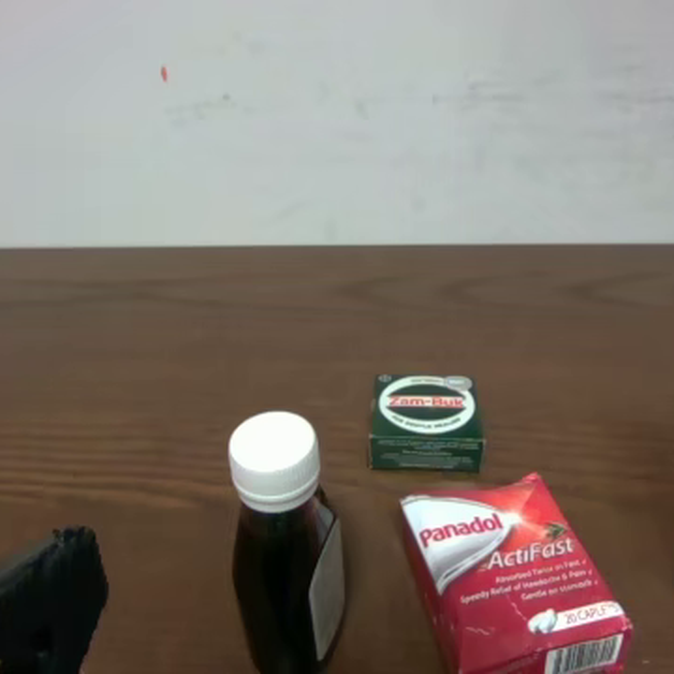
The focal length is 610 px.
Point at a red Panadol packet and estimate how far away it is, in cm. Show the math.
Position in the image: (528, 616)
Opposite edges: (424, 599), (595, 569)
Span in pixels = √((595 − 424)² + (599 − 569)²) = 174 px
Actual span ≈ 7.0 cm
Distance = focal length × actual span ÷ span in pixels = 610 × 7.0 ÷ 174 = 24.5 cm
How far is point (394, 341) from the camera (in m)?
0.464
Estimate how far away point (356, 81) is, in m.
0.539
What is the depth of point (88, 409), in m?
0.401
